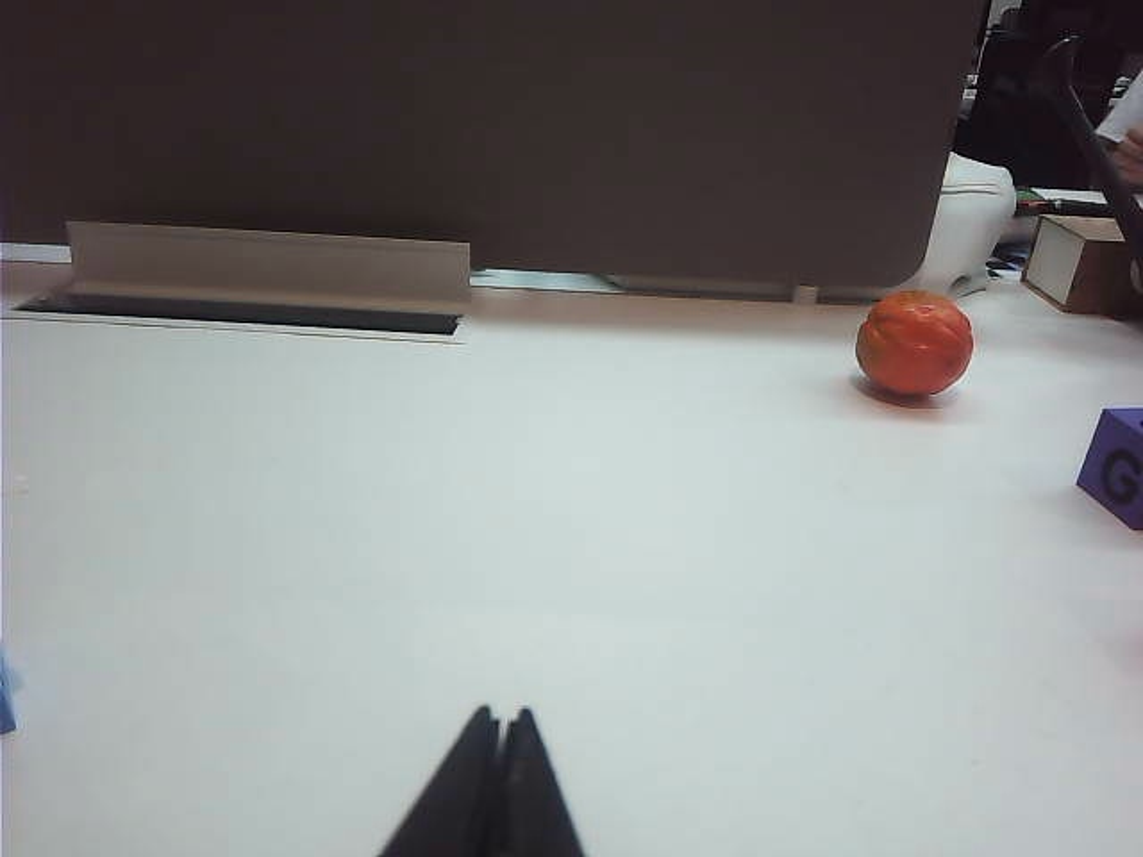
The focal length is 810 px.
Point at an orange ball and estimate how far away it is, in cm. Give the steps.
Pixel: (915, 338)
Endpoints: (914, 291), (914, 395)
Apparent size = 395 − 291 = 104 px
Physical size ≈ 7.4 cm
Depth = focal length × physical size / apparent size = 810 × 7.4 / 104 = 57.6 cm
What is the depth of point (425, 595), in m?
0.376
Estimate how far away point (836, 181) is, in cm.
71.7
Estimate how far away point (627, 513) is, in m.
0.445
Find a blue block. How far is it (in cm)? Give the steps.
Pixel: (1113, 465)
Endpoints: (1109, 409), (1109, 509)
Apparent size = 509 − 409 = 100 px
Physical size ≈ 5.7 cm
Depth = focal length × physical size / apparent size = 810 × 5.7 / 100 = 46.2 cm
